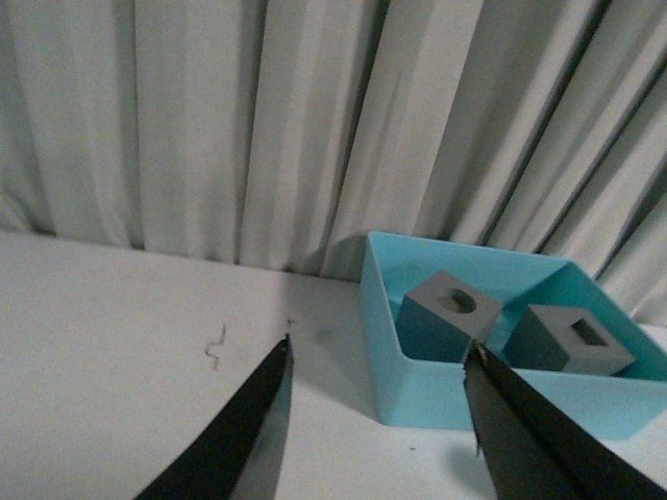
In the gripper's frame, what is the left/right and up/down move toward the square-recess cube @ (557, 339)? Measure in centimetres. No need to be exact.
You'd move 24 centimetres to the right and 24 centimetres down.
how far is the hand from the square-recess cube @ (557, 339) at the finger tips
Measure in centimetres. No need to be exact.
It's 44 centimetres.
